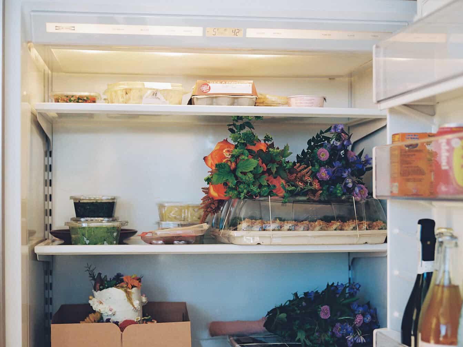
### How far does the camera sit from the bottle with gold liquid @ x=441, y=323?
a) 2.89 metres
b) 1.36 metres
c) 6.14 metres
b)

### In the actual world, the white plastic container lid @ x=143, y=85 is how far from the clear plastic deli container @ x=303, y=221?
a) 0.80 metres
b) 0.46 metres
b)

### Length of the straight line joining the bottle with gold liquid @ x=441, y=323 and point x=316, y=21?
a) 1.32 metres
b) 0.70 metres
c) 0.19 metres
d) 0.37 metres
b)

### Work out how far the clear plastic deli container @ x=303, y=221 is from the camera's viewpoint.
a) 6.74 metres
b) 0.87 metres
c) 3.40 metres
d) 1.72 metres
d)

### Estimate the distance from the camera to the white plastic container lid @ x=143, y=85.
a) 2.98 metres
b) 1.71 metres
b)

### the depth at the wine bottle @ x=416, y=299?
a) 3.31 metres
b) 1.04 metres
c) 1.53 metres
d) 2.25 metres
c)

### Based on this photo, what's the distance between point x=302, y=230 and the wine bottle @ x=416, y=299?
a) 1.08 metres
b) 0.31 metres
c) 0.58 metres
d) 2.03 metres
b)

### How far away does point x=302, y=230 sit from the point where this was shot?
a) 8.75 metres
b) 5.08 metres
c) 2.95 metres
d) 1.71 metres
d)

